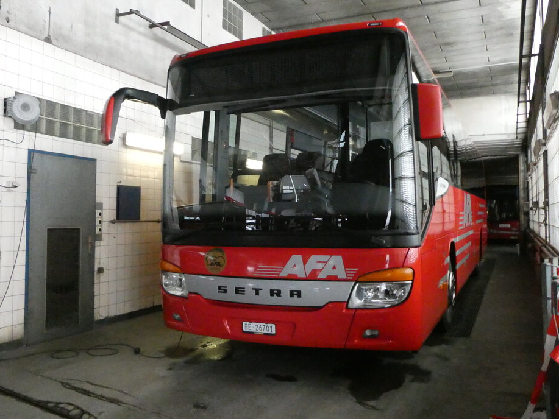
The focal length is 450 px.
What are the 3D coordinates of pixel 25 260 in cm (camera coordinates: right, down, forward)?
(-257, 52, 453)

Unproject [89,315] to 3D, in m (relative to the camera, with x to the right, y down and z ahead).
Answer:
(-2.20, 1.23, 5.20)

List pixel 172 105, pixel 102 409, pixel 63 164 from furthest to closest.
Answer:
pixel 63 164 → pixel 172 105 → pixel 102 409

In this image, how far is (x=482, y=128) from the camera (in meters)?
14.2

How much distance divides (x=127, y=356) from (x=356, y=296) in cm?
243

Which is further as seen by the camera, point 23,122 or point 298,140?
point 23,122

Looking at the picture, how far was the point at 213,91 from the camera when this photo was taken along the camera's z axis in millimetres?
3599

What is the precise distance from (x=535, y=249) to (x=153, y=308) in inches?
324

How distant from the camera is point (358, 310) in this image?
3.14m

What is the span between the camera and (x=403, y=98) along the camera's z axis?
3198 mm

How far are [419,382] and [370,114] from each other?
2160 mm

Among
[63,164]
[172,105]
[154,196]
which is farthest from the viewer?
[154,196]

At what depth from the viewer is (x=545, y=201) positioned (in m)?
8.40

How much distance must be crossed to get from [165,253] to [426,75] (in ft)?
9.39

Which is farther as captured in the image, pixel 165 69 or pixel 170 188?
pixel 165 69

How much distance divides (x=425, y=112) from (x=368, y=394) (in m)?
2.11

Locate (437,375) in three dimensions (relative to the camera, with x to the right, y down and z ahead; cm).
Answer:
(131, 137, 383)

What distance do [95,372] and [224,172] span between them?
207cm

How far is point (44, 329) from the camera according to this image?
4.72 m

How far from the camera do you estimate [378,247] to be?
3073mm

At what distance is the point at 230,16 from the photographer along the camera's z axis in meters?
7.95

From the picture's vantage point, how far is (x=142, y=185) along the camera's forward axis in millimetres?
5943

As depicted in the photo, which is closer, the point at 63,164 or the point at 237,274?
the point at 237,274
